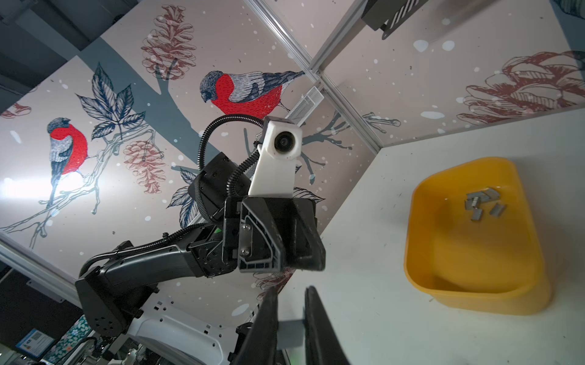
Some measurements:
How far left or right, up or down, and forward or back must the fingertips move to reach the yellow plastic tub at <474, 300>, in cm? Right 23.7 centimeters, down 16.1 centimeters, forward 10.5 centimeters
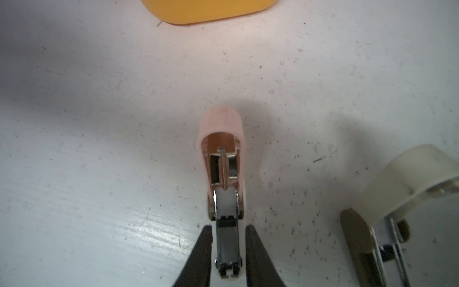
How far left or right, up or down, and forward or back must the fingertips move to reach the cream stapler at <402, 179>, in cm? Right 8.3 centimeters, up 3.9 centimeters, back 0.2 centimeters
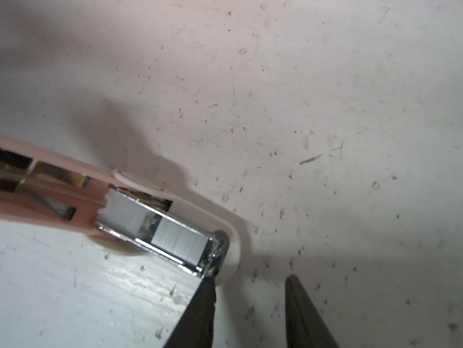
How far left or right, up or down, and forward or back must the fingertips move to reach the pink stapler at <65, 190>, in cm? Left 6.7 centimeters, up 3.9 centimeters, forward 0.9 centimeters
